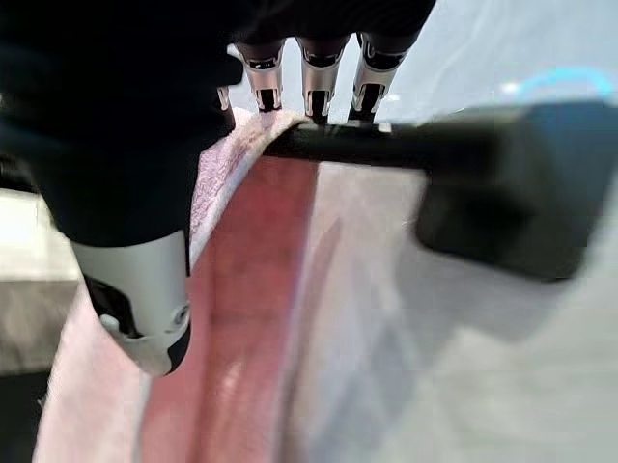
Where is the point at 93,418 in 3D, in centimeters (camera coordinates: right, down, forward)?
(-8.4, 7.2, 12.7)

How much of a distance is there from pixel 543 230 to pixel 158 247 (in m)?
0.129

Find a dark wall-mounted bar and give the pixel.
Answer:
(357, 145)

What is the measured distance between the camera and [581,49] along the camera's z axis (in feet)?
0.626

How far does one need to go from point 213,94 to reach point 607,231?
150mm

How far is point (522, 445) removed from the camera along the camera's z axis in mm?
106

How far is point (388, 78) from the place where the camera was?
4.97 inches

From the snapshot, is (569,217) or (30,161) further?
(569,217)

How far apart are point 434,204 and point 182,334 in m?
0.106

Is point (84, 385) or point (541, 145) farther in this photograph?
point (84, 385)

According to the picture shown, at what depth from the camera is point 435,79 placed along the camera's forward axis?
0.261 m

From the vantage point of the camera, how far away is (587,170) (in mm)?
110

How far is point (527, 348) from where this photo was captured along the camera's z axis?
0.112 meters

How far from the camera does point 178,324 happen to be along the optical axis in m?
0.078

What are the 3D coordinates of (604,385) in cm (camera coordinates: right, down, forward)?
(11.2, 5.1, 10.8)

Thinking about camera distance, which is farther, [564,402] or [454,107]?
[454,107]

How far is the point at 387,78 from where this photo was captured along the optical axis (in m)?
0.126

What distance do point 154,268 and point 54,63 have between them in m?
0.038
